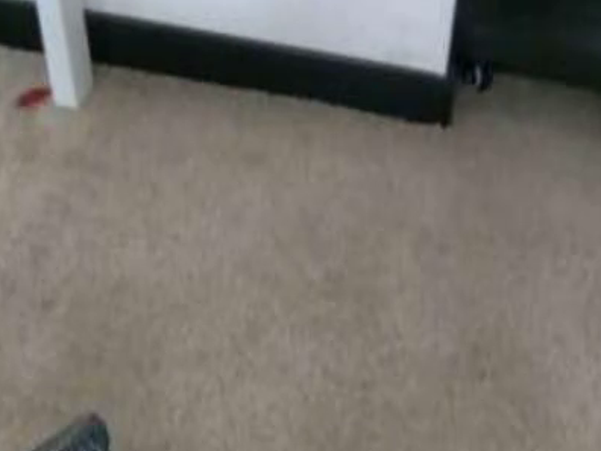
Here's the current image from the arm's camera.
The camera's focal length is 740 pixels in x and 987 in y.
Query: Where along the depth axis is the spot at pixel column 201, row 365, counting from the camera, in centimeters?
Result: 61.9 centimeters
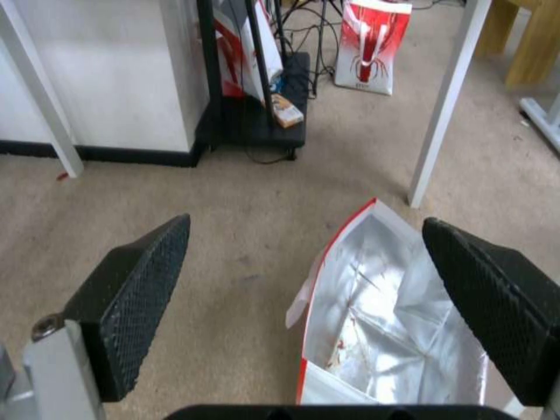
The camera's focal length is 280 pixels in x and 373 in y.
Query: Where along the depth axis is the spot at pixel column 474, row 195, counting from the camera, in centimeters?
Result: 96.9 centimeters
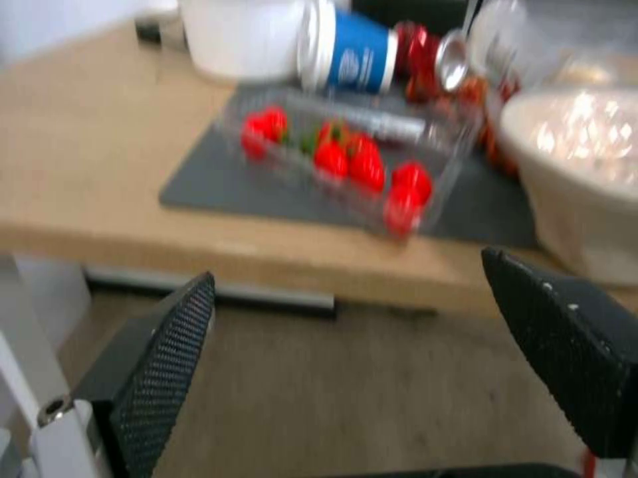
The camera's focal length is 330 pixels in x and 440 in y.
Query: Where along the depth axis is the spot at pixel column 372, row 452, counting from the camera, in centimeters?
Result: 84.6 centimeters
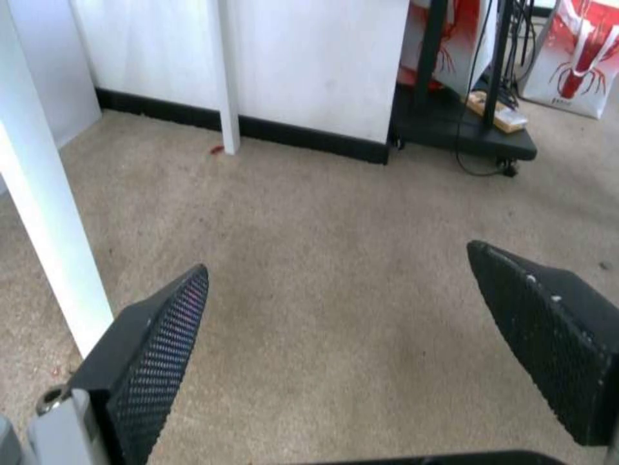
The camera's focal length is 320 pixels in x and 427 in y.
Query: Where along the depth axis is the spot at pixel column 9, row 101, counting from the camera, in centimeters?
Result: 31.9 centimeters
